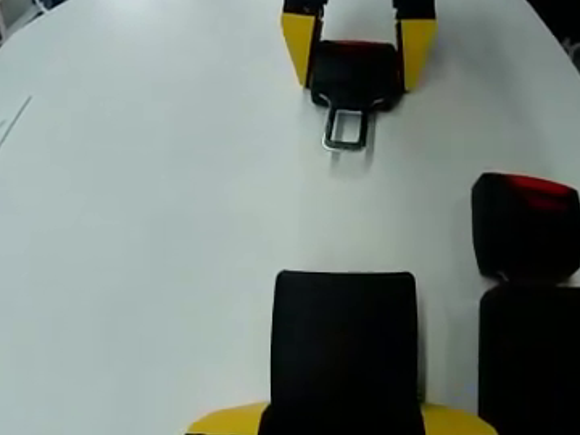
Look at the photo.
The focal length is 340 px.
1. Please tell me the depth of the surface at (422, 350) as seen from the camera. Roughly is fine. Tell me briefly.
Its depth is about 13 centimeters.
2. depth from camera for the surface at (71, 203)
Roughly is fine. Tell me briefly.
20 centimeters, roughly.
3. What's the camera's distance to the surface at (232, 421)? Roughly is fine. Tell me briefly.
9 centimeters.
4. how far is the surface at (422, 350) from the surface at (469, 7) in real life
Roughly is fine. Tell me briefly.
It comes to 32 centimeters.
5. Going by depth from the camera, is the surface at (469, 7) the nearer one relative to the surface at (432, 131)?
no
